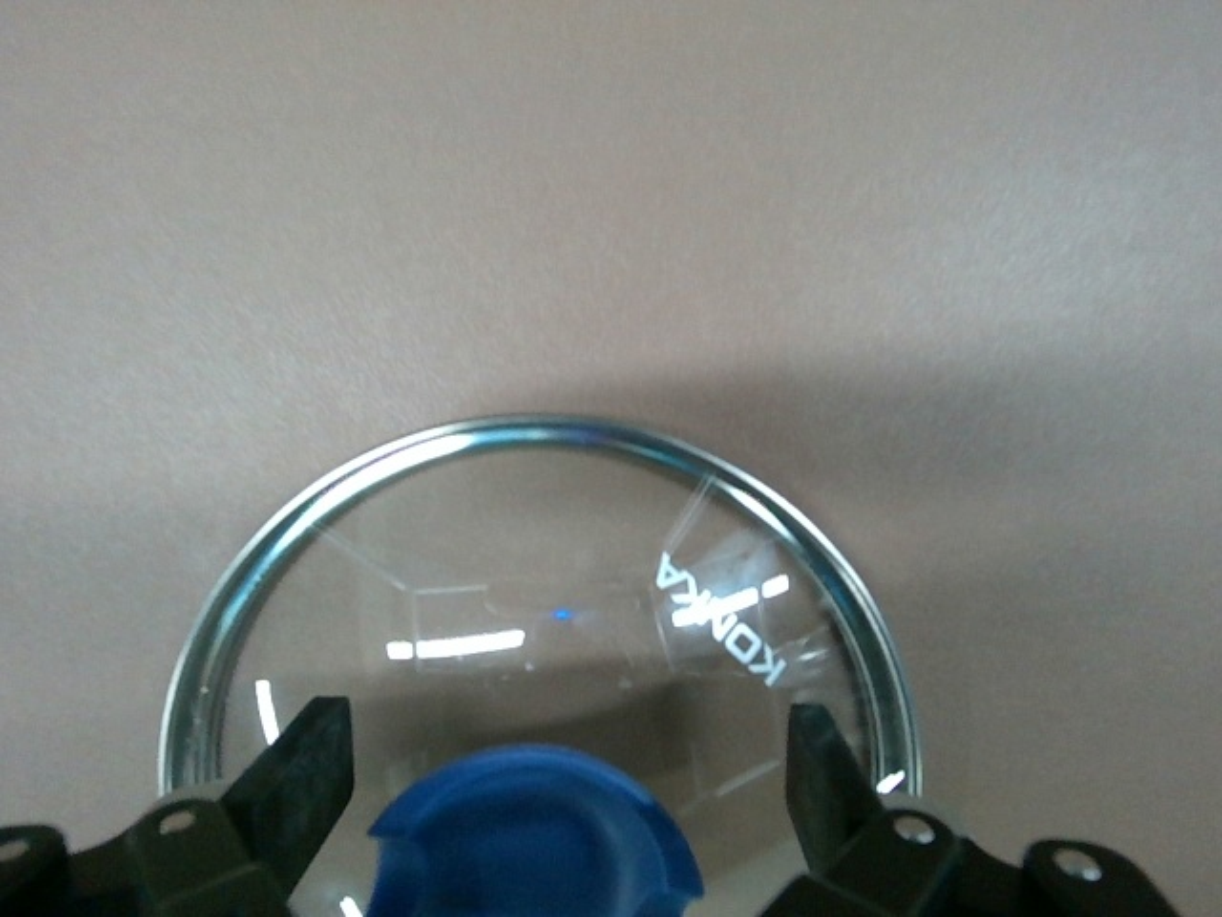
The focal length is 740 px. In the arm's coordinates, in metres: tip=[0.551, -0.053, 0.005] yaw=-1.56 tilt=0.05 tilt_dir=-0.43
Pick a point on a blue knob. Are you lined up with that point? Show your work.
Blue knob: pixel (537, 841)
Where the gripper would land: (570, 746)
Gap right in the image: about -0.004 m
Gap up in the image: about -0.005 m
Image right, in the arm's axes = (cos(yaw), sin(yaw)) = (cos(-1.56), sin(-1.56)) = (0.011, -1.000)
Image up, in the arm's axes = (-sin(yaw), cos(yaw)) = (1.000, 0.011)
Move = gap right * image right + gap up * image up = -0.004 * (0.011, -1.000) + (-0.005) * (1.000, 0.011) = (-0.005, 0.004) m
Target = tip + move = (0.551, -0.053) + (-0.005, 0.004) = (0.546, -0.049) m
Distance to move = sqrt((-0.005)^2 + 0.004^2) = 0.006 m
Lined up (within 0.02 m)? 0.006 < 0.02, so yes
